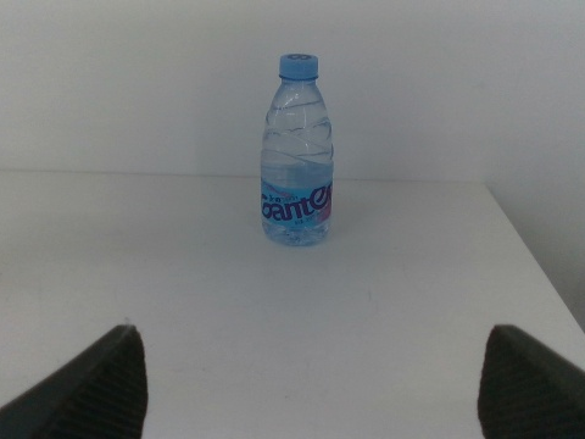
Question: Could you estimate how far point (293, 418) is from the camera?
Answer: 13.0 inches

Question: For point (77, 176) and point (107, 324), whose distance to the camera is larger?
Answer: point (77, 176)

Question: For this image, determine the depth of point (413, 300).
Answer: 17.5 inches

